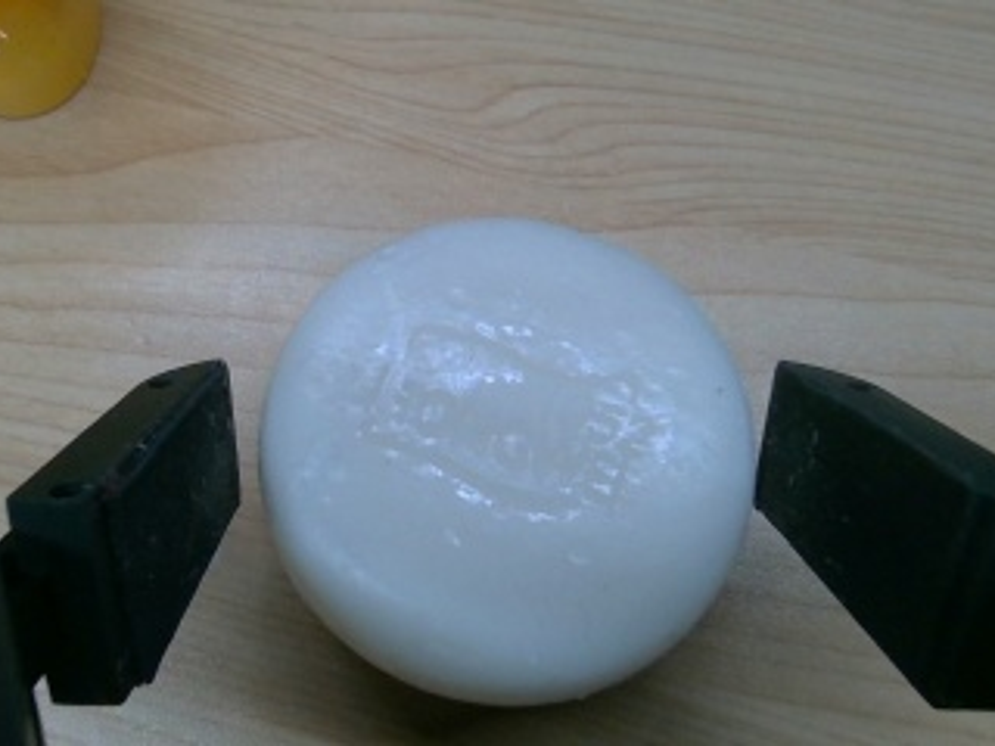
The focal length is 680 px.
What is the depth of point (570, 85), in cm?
15.1
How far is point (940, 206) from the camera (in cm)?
14.1
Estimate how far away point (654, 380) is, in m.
0.086
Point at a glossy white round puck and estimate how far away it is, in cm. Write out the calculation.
Location: (499, 452)
Edges: (262, 461), (754, 461)
Apparent size = 754 − 262 = 492 px
Physical size ≈ 6.1 cm
Depth = focal length × physical size / apparent size = 680 × 6.1 / 492 = 8.4 cm
